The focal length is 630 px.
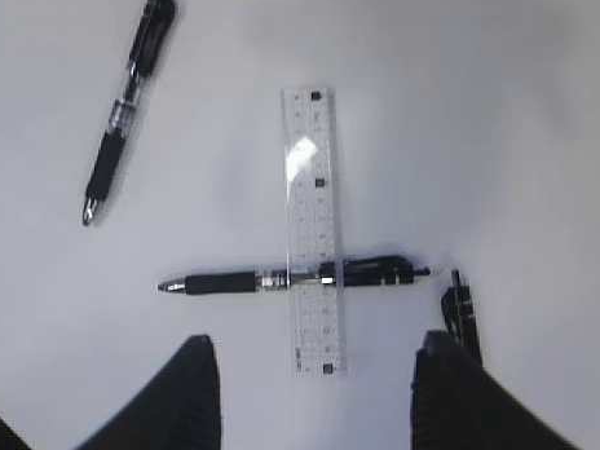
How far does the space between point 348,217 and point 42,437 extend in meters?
0.21

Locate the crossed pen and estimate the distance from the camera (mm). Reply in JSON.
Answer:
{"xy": [290, 278], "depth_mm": 343}

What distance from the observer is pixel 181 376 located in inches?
3.91

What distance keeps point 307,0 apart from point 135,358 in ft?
0.73

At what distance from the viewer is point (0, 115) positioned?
37.3cm

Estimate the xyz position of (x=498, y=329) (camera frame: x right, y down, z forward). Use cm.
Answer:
(10.6, 5.5, 33.6)

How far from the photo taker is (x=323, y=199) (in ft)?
1.13

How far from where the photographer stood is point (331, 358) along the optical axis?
0.34m

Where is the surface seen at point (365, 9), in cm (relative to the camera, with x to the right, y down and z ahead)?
(3.6, -11.9, 35.0)

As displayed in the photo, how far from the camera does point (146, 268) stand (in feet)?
1.18

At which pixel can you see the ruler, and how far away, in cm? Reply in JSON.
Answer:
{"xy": [313, 230], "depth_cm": 34.3}

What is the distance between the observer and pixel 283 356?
1.143 feet

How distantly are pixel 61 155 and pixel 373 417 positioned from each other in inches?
8.96

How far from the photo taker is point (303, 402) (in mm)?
349

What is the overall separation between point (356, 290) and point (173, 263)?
0.10 meters

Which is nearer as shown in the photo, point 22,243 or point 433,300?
point 433,300

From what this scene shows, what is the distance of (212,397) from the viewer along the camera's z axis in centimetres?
11.1
